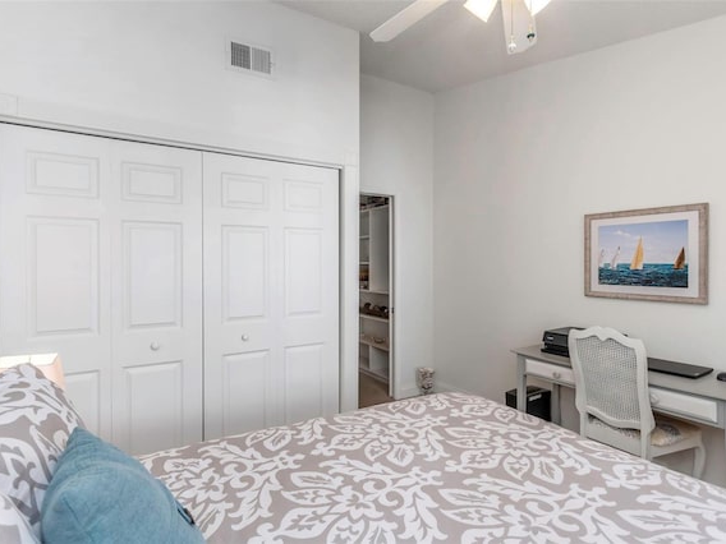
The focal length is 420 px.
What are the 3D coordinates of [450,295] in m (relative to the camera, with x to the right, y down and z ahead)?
(0.87, 0.24, 4.18)

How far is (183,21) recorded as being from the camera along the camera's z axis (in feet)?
7.77

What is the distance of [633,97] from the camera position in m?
2.91

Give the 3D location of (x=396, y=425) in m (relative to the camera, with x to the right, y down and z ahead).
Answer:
(0.14, 0.65, 1.76)

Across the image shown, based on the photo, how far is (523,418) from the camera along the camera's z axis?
1858mm

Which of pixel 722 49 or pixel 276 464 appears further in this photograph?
pixel 722 49

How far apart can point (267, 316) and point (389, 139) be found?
2.20 metres

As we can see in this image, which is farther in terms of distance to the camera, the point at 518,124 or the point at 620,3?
the point at 518,124

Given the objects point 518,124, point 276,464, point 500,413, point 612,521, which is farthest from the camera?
point 518,124

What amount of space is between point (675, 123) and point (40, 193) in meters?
3.72

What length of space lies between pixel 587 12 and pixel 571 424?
2.92 m

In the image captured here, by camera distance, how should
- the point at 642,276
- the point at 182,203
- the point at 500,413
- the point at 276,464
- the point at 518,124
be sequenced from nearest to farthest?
1. the point at 276,464
2. the point at 500,413
3. the point at 182,203
4. the point at 642,276
5. the point at 518,124

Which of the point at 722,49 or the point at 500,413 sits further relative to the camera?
the point at 722,49

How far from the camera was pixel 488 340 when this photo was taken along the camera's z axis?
384cm

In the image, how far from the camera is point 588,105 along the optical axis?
10.3 ft

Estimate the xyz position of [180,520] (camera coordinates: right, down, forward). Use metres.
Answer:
(-0.38, 0.52, 0.88)

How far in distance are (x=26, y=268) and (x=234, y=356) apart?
1140 mm

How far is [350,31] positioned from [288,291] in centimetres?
188

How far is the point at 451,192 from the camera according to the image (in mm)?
4138

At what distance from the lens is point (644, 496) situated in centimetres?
123

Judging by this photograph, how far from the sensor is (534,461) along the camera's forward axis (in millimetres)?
1443

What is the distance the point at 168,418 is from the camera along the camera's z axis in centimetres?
238

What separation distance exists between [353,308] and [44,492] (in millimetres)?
2261
